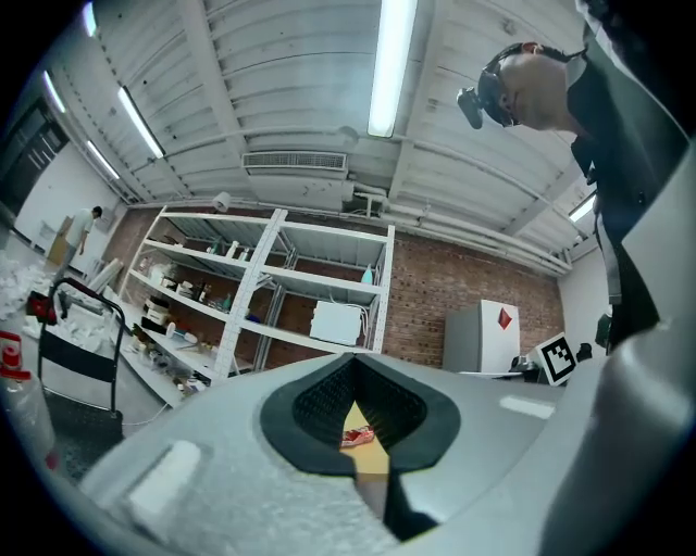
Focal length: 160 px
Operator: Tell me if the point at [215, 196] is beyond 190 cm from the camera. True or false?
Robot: true
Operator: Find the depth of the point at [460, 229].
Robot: 1.837 m, roughly.
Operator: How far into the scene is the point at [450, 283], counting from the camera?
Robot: Looks like 1.840 m.
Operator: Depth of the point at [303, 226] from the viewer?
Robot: The point at [303, 226] sits about 1.279 m away.
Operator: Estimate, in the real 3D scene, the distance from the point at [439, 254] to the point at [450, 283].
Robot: Straight line: 0.412 m.
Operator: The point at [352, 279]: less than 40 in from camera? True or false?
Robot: false
